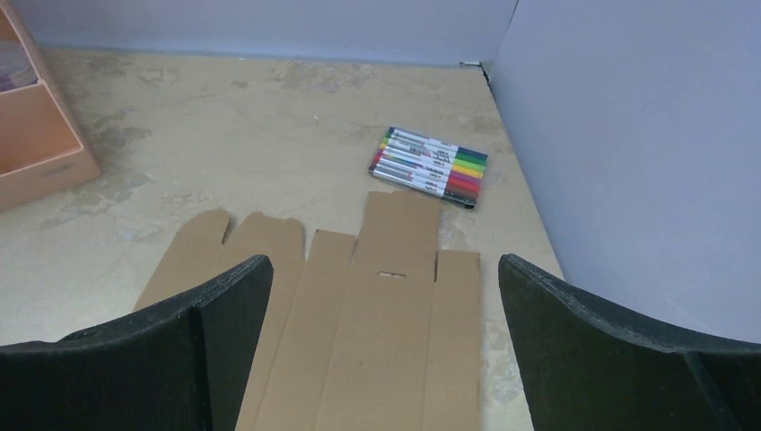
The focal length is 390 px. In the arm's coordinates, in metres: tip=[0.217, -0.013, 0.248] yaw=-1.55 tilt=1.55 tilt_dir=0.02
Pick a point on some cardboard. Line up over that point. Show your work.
Cardboard: at (368, 356)
Spot straight below the gripper: (358, 406)
Error right in the image ≈ 0.008 m
Error up in the image ≈ 0.044 m
Image right, in the arm's axes = (cos(yaw), sin(yaw)) = (cos(-1.55), sin(-1.55)) = (0.021, -1.000)
Image up, in the arm's axes = (-sin(yaw), cos(yaw)) = (1.000, 0.021)
Move = error right · image right + error up · image up = 0.008 · (0.021, -1.000) + 0.044 · (1.000, 0.021) = (0.044, -0.007) m
New position = tip + move = (0.217, -0.013) + (0.044, -0.007) = (0.261, -0.020) m
Length of the move = √(0.044² + (-0.007)²) = 0.045 m
Already lined up (within 0.02 m)? 0.045 ≥ 0.02, so no
